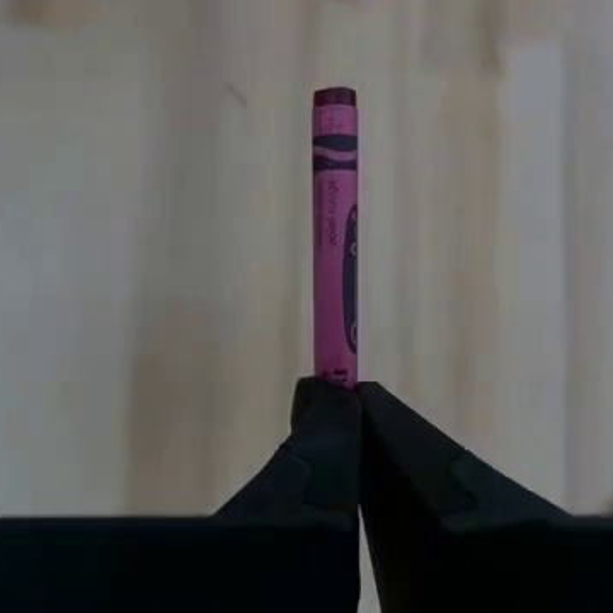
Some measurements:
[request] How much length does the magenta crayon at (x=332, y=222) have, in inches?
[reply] Roughly 2.1 inches.
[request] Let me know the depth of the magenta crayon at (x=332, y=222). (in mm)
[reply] Roughly 102 millimetres.
